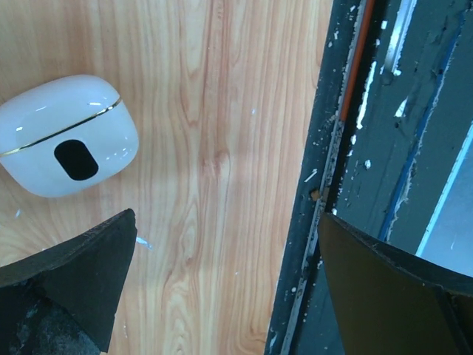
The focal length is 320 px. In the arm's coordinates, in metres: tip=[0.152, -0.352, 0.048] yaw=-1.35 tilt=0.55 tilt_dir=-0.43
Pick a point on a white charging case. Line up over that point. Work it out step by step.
White charging case: pixel (63, 140)
Going straight down, the gripper lands at: (201, 180)
Offset right in the image ≈ -0.063 m
Offset up in the image ≈ 0.040 m
Image right, in the arm's axes = (cos(yaw), sin(yaw)) = (cos(-1.35), sin(-1.35)) = (0.219, -0.976)
Image up, in the arm's axes = (-sin(yaw), cos(yaw)) = (0.976, 0.219)
Move = offset right × image right + offset up × image up = -0.063 × (0.219, -0.976) + 0.040 × (0.976, 0.219) = (0.025, 0.070) m
New position = tip + move = (0.152, -0.352) + (0.025, 0.070) = (0.177, -0.282) m
Distance to move = √(0.025² + 0.070²) = 0.074 m
Lined up to begin with (within 0.02 m)? 0.074 ≥ 0.02, so no
